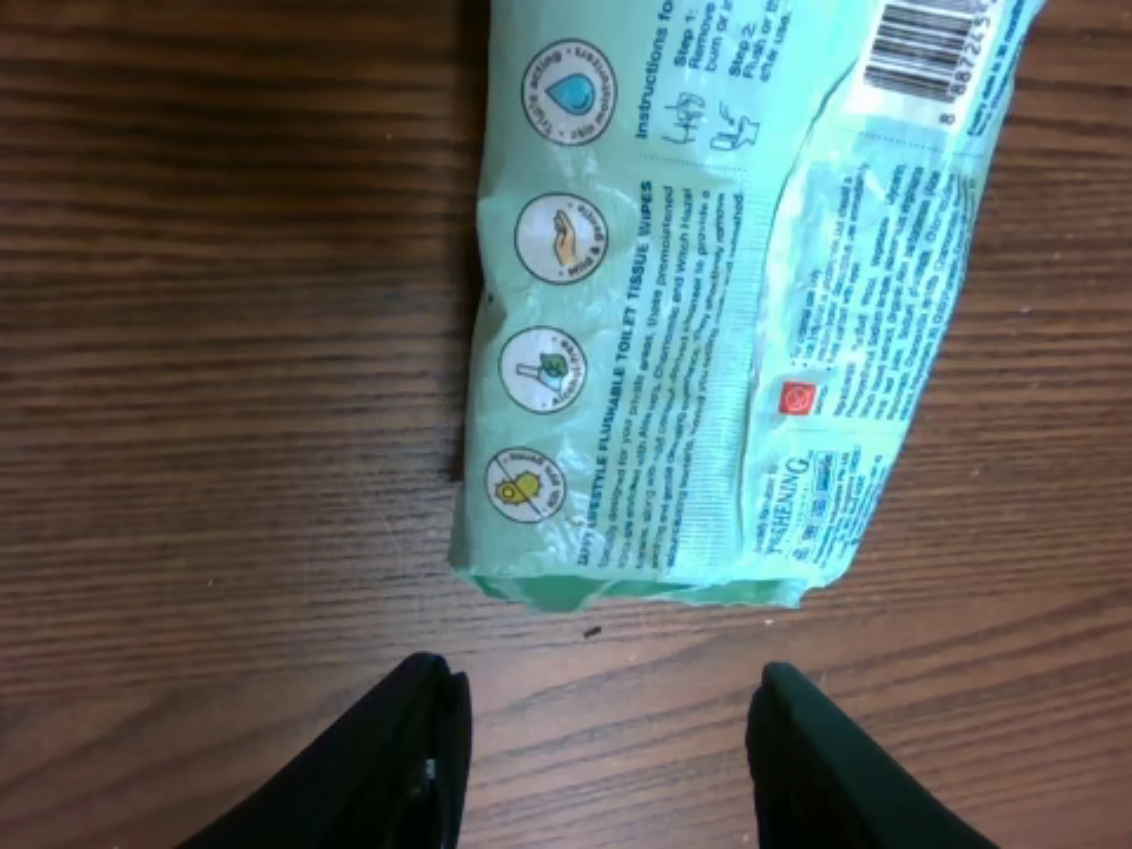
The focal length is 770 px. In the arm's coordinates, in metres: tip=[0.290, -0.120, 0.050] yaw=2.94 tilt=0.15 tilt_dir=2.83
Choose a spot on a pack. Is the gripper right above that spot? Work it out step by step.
Pack: pixel (708, 307)
Going straight down, the gripper lands at: (568, 546)
Offset right in the image ~ 0.022 m
Offset up in the image ~ 0.038 m
Image right, in the arm's axes = (cos(yaw), sin(yaw)) = (cos(2.94), sin(2.94)) = (-0.980, 0.200)
Image up, in the arm's axes = (-sin(yaw), cos(yaw)) = (-0.200, -0.980)
Move = offset right * image right + offset up * image up = 0.022 * (-0.980, 0.200) + 0.038 * (-0.200, -0.980) = (-0.029, -0.033) m
Goal = tip + move = (0.290, -0.120) + (-0.029, -0.033) = (0.261, -0.153) m
Distance to move = sqrt((-0.029)**2 + (-0.033)**2) = 0.044 m
Lined up (within 0.02 m)? 0.044 >= 0.02, so no
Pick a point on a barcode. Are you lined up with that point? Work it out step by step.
Barcode: pixel (946, 34)
Going straight down, the gripper lands at: (568, 546)
Offset right in the image ~ 0.052 m
Offset up in the image ~ 0.075 m
Image right, in the arm's axes = (cos(yaw), sin(yaw)) = (cos(2.94), sin(2.94)) = (-0.980, 0.200)
Image up, in the arm's axes = (-sin(yaw), cos(yaw)) = (-0.200, -0.980)
Move = offset right * image right + offset up * image up = 0.052 * (-0.980, 0.200) + 0.075 * (-0.200, -0.980) = (-0.066, -0.063) m
Goal = tip + move = (0.290, -0.120) + (-0.066, -0.063) = (0.224, -0.183) m
Distance to move = sqrt((-0.066)**2 + (-0.063)**2) = 0.091 m
Lined up (within 0.02 m)? 0.091 >= 0.02, so no
